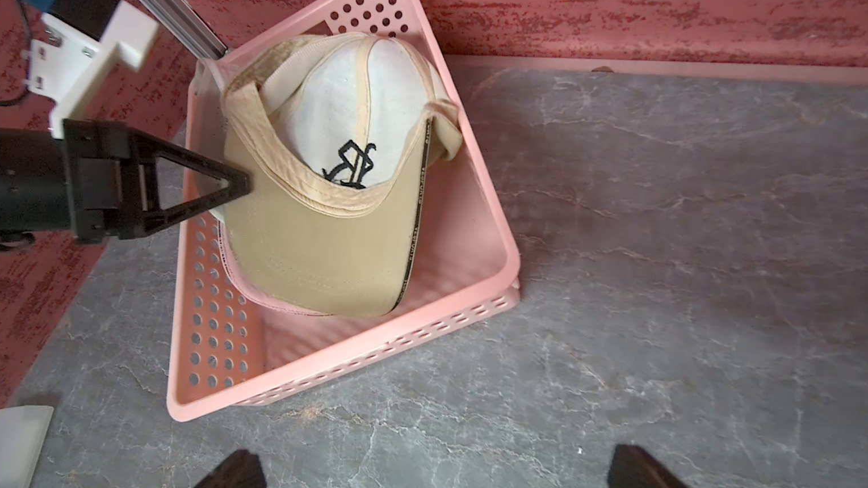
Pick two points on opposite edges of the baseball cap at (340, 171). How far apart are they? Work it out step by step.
Actual span ≈ 22.2 cm
Edge pixels: (338, 314), (343, 34)
Span in pixels = √((343 − 338)² + (314 − 34)²) = 280 px
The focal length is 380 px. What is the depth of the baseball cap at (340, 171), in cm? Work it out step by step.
Distance from the camera = focal length × actual span / span in pixels = 380 × 22.2 / 280 = 30.1 cm
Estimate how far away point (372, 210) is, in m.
0.290
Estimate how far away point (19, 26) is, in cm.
44.4
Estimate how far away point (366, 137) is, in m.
0.320
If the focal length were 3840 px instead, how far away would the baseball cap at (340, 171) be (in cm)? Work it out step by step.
Distance from the camera = focal length × actual span / span in pixels = 3840 × 22.2 / 280 = 304.5 cm
